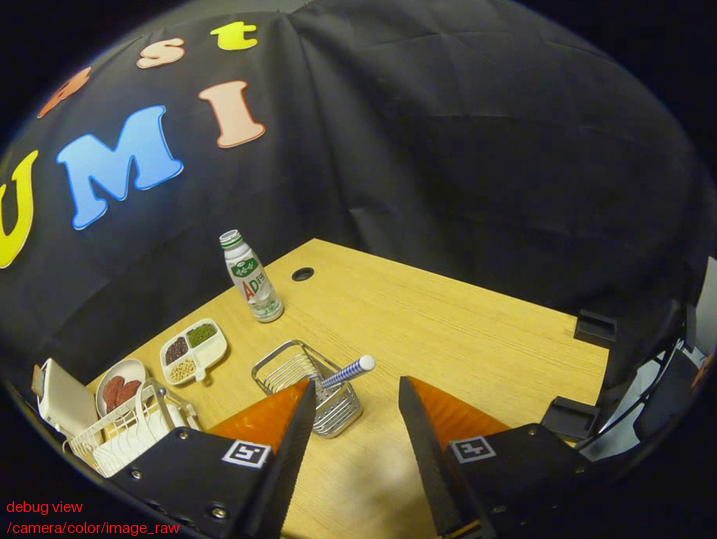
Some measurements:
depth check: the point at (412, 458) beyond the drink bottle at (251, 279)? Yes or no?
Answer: No
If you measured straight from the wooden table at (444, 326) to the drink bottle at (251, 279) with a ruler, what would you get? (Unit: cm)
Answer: About 32.4 cm
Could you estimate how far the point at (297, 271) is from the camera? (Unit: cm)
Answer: About 65.0 cm
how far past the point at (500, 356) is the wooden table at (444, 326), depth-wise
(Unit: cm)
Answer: About 8.2 cm
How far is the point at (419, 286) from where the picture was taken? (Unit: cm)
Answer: About 47.1 cm
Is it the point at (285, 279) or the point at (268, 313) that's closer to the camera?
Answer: The point at (268, 313)
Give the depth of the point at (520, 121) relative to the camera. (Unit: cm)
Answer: About 39.7 cm
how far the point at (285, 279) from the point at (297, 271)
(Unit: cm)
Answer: About 4.3 cm
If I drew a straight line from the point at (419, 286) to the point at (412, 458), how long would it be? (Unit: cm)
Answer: About 34.1 cm
